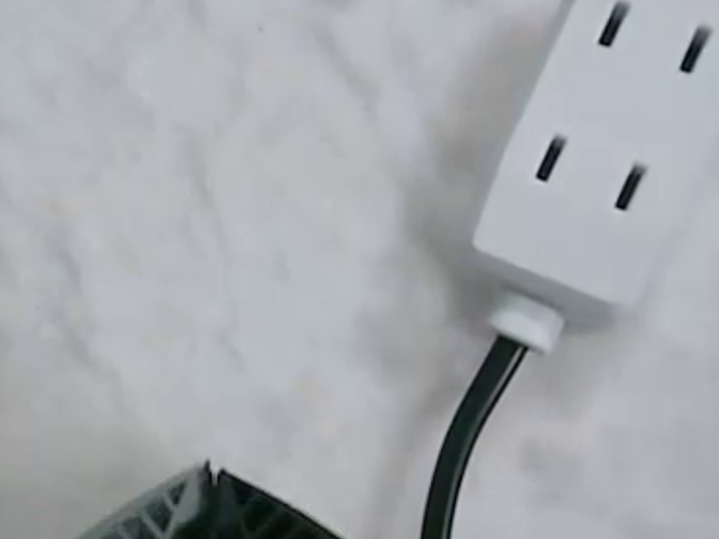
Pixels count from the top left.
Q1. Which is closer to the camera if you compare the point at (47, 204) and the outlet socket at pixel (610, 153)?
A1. the outlet socket at pixel (610, 153)

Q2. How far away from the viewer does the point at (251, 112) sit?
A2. 15.4 cm

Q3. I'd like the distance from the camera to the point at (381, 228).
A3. 14.8 cm

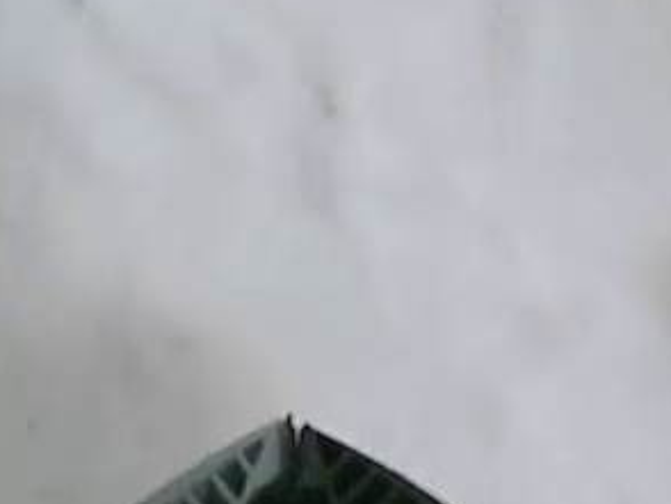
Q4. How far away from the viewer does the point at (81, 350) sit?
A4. 16.7 cm

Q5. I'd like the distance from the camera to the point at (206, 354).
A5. 16.3 cm

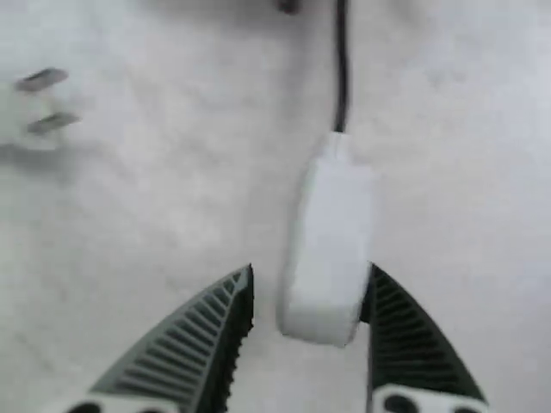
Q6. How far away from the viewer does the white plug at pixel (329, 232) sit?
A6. 10.5 cm

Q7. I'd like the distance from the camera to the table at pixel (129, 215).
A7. 12.9 cm

